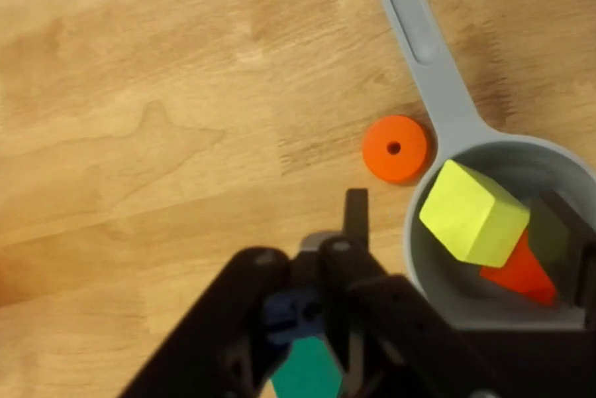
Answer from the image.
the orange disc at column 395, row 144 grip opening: 4 cm.
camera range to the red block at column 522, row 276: 21 cm.
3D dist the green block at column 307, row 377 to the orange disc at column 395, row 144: 12 cm.
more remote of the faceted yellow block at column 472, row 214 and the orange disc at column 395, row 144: The orange disc.
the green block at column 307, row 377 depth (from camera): 23 cm.
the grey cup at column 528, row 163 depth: 22 cm.
